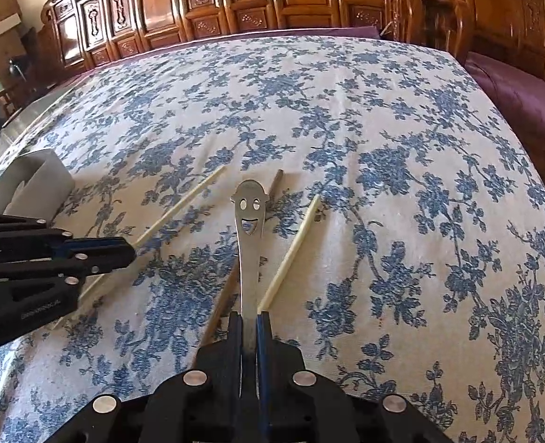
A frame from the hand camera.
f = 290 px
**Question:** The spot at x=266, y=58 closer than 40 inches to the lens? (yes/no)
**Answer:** Yes

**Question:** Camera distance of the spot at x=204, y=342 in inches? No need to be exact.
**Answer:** 6

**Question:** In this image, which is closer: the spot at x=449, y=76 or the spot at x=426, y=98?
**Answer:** spot at x=426, y=98

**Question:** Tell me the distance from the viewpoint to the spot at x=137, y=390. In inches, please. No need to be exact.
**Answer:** 5

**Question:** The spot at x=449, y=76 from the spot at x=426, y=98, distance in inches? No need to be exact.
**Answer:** 6

